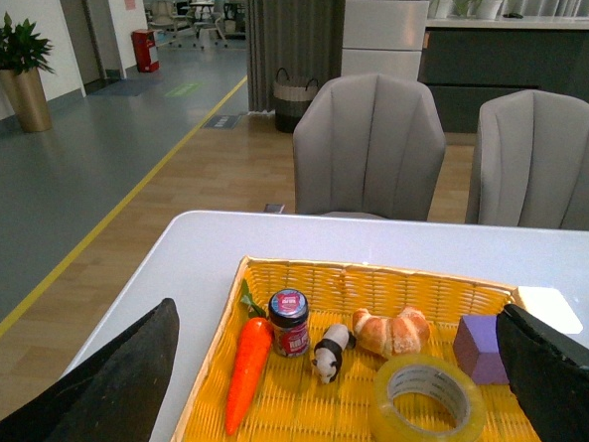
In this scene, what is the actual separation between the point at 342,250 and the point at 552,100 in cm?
70.0

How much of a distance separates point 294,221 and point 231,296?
355 millimetres

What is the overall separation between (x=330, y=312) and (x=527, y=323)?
48.4 cm

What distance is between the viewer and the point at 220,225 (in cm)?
80.8

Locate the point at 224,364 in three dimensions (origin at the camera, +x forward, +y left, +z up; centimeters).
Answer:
(43.8, 7.8, -16.0)

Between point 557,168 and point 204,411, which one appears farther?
point 557,168

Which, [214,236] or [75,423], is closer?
[75,423]

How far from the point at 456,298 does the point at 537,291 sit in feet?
0.557

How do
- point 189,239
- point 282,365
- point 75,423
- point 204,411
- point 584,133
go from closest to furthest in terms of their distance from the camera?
point 75,423 < point 204,411 < point 282,365 < point 189,239 < point 584,133

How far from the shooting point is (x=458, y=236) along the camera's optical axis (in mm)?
783

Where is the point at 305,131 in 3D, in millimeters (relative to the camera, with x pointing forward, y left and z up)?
(1050, -29, 235)

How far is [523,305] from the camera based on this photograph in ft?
1.649

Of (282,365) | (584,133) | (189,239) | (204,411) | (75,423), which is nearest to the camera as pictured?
(75,423)

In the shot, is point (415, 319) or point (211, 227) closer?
point (415, 319)

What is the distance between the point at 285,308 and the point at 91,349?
0.278m

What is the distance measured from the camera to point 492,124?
96.0 centimetres

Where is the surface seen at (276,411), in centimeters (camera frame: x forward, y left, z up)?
(42.9, 2.0, -21.0)

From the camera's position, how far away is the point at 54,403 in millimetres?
64

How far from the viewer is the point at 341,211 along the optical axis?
1165 mm

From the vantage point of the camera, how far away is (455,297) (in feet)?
1.771

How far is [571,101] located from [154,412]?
1192 mm

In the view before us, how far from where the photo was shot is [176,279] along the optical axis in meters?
0.657

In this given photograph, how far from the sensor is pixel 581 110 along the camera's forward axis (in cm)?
97.4
